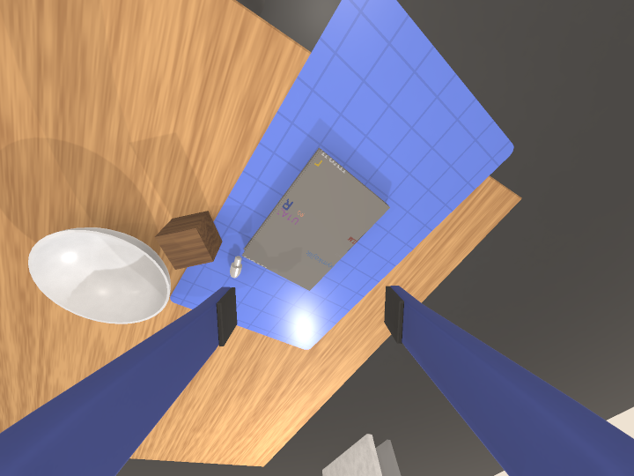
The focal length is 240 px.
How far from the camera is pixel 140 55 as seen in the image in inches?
8.84

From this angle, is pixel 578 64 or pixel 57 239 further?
pixel 578 64

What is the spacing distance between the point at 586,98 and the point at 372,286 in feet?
4.122

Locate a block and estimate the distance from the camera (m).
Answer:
(189, 240), 0.272 m

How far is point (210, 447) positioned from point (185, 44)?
870mm

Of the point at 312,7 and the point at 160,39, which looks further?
the point at 312,7

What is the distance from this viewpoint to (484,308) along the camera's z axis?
151.0 cm

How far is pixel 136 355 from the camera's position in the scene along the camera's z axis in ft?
0.213

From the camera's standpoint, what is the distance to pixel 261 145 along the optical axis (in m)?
0.273

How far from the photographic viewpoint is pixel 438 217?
346 mm

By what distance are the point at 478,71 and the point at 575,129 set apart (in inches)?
20.98

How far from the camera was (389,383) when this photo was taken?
185.8 cm

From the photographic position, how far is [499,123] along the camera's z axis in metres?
0.942

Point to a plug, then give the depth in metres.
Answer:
(236, 267), 0.338 metres

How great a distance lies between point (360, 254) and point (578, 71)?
1.212 meters

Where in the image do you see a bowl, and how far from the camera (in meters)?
(100,275), 0.332 meters

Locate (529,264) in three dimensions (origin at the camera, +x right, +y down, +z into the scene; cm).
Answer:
(120.8, 15.3, 135.6)

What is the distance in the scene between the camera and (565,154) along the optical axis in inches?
40.86

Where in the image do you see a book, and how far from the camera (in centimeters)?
[314, 222], 31.2 centimeters

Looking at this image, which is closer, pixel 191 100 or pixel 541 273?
pixel 191 100

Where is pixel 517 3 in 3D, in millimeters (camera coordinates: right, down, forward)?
(637, -744, 759)
